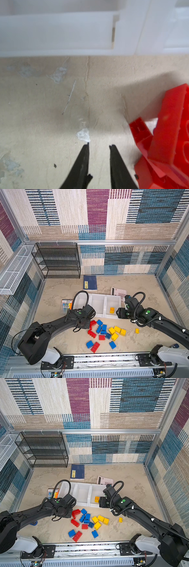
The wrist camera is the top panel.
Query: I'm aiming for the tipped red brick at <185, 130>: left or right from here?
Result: right
